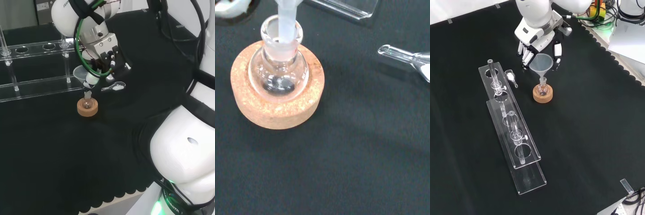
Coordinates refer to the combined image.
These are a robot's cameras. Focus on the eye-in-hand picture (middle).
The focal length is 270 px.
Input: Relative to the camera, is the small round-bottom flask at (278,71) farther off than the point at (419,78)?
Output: no
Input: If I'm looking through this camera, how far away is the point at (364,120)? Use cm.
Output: ~26.2 centimeters
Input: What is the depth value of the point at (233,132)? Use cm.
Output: ~23.5 centimeters
